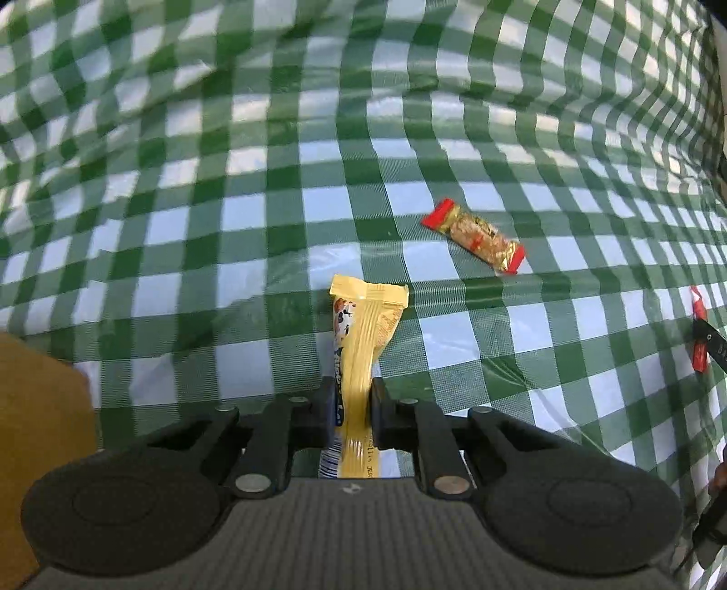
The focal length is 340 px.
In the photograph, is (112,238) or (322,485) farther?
(112,238)

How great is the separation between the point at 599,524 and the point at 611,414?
7.49 inches

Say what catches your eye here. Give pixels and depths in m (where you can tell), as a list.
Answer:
- brown box (37,409)
- yellow snack packet (364,327): 0.151 m

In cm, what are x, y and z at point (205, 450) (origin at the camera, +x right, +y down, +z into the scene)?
(-3.4, 3.4, 6.7)

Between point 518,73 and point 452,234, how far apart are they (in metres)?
0.212

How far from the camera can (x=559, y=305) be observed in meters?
0.202

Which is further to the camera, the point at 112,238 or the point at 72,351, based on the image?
the point at 112,238

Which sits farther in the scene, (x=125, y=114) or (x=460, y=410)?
(x=125, y=114)

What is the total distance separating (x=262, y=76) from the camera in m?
0.222

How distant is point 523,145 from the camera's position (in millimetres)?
273

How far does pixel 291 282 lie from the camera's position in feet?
0.646

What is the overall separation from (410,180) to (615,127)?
34.3cm

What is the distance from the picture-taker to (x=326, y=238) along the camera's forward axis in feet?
0.694

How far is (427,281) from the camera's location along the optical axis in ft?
0.664

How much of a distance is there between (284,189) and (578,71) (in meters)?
0.350

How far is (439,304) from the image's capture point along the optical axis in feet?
0.645

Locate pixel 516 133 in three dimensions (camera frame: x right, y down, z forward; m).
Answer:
(0.160, -0.166, 0.274)

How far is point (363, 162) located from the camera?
24.4 cm
